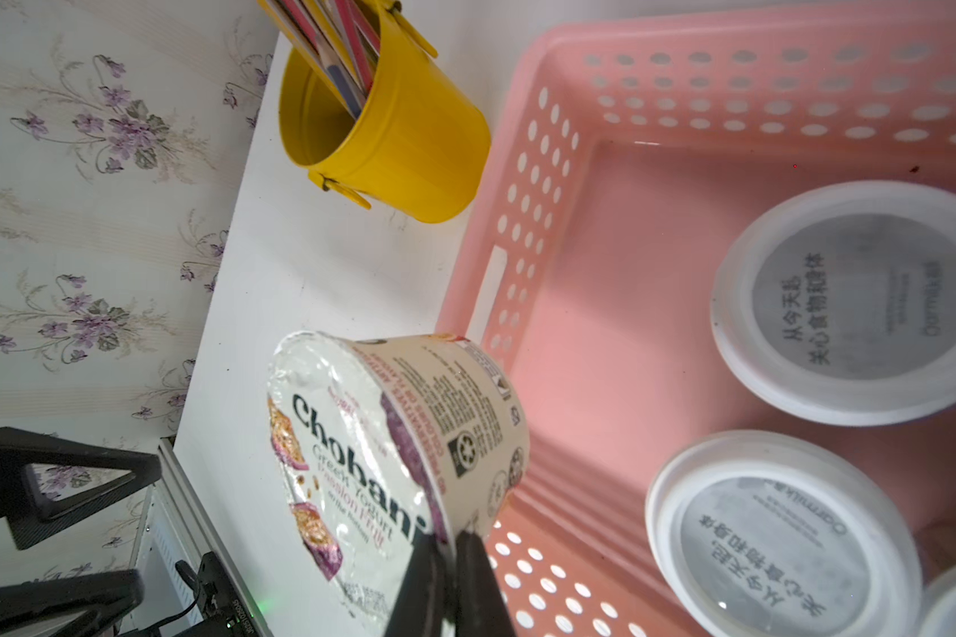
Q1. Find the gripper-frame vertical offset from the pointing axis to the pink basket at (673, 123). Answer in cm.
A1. 9 up

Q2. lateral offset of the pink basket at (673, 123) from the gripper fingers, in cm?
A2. 12 right

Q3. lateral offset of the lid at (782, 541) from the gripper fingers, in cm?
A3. 11 right

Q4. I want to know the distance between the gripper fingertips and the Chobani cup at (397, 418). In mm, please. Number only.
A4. 35

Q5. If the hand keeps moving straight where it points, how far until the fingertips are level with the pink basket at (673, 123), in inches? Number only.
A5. 7

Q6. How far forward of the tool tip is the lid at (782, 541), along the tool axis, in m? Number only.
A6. 0.02

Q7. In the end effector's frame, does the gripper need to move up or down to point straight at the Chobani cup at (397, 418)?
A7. up

